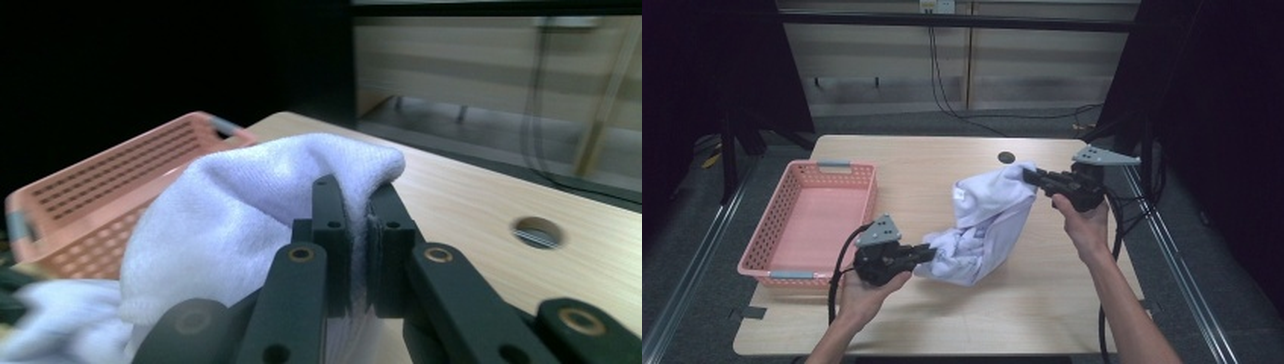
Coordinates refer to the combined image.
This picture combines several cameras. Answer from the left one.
Of the spot at [535, 276] and the spot at [243, 236], the camera is farther from the spot at [535, 276].
In camera coordinates, the spot at [476, 304] has a depth of 5.6 cm.
The basket at [114, 190] is at a depth of 54.5 cm.
The distance from the camera to the spot at [298, 108] is 127.4 cm.
Relative to the camera, the spot at [539, 156] is deeper than the spot at [68, 217] by 89.8 cm.
The spot at [483, 179] lies at roughly 44.1 cm from the camera.
